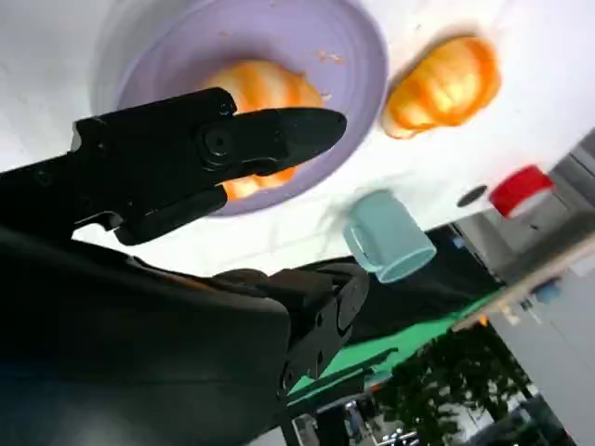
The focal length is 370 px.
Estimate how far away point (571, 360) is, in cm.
204.1
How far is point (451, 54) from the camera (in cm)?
28.7
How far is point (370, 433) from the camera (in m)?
4.306
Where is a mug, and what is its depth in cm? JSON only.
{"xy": [385, 239], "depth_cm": 43.8}
